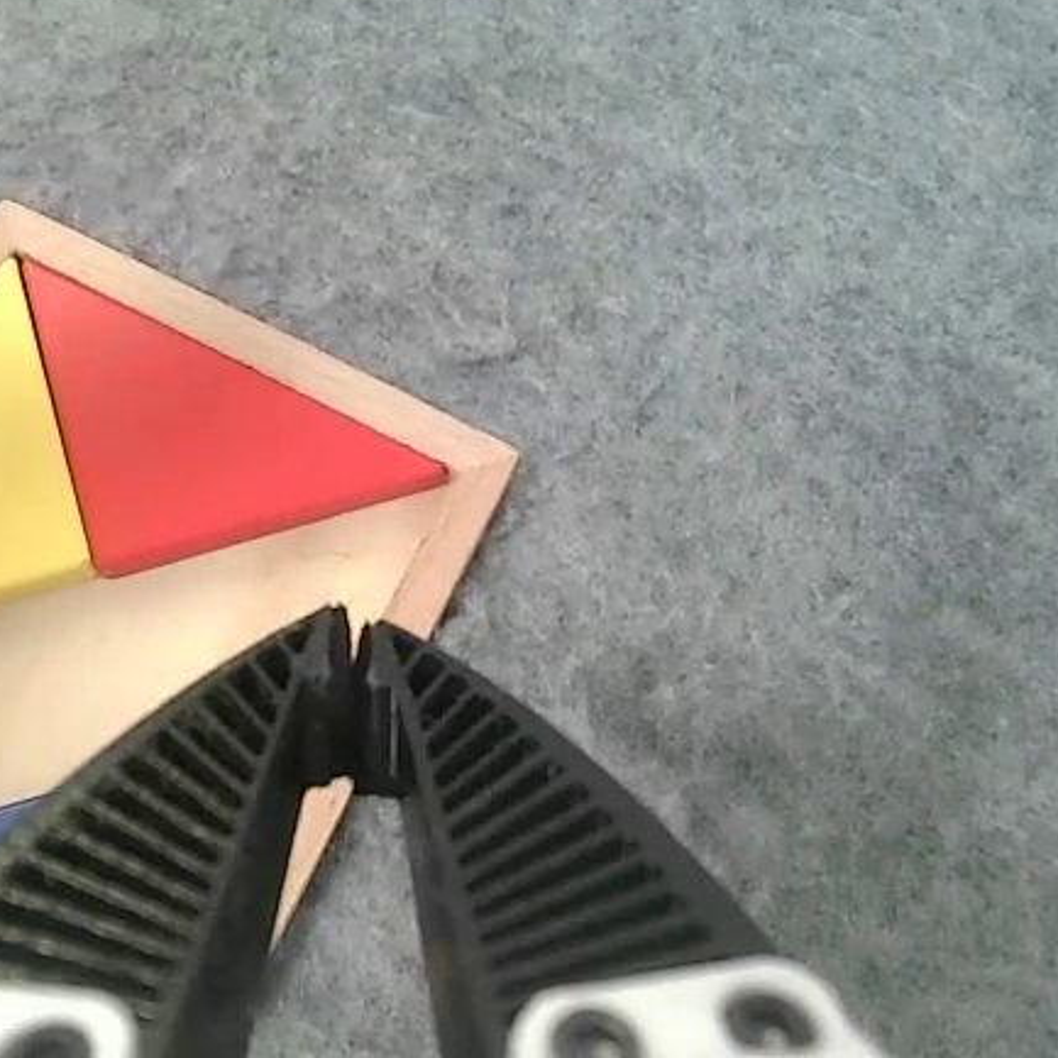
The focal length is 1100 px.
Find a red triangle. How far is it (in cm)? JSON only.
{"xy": [194, 453], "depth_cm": 21.2}
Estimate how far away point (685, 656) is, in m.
0.22
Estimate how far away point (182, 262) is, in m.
0.24
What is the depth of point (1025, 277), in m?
0.26
